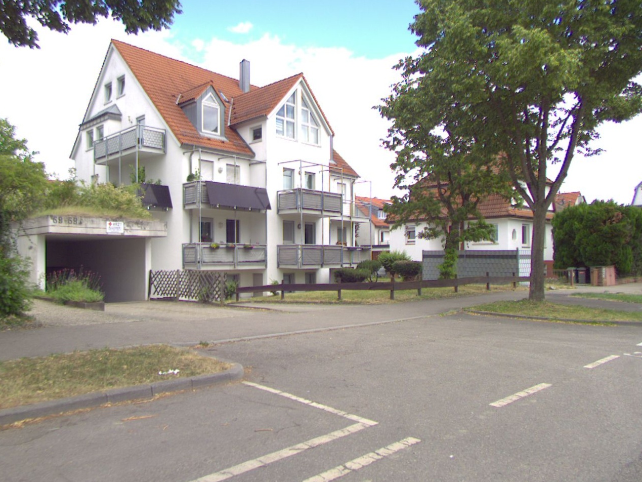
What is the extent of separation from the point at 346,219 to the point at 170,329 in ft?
78.5

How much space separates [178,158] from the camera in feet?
75.9

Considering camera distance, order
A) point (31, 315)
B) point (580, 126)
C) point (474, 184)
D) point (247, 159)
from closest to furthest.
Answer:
point (31, 315) → point (580, 126) → point (474, 184) → point (247, 159)

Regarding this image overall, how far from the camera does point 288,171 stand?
27.4m

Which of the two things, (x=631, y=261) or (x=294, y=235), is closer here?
(x=294, y=235)

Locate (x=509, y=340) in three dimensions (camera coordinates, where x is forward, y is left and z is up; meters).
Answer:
(9.71, -3.39, -1.75)

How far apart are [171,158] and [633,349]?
19.7 m

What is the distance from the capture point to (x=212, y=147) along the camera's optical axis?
78.2 feet

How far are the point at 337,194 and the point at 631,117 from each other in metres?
13.3

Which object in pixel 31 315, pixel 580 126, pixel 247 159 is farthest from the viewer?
pixel 247 159

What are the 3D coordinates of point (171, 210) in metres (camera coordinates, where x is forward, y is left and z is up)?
(23.43, 7.18, 1.41)

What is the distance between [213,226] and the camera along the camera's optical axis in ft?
79.8

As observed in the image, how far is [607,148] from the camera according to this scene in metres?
17.3

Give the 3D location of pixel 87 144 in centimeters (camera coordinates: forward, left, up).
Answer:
(2791, 1363, 548)

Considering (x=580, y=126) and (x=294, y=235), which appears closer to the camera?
(x=580, y=126)

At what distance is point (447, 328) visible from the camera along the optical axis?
10989mm

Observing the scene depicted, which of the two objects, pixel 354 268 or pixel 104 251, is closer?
pixel 104 251

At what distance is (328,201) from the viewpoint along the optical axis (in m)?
26.7

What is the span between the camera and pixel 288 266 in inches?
1024

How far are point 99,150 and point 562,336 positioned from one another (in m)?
22.7

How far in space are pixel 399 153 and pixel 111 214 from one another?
13099mm

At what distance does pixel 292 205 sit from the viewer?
25458mm

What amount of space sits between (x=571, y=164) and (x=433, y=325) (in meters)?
7.24
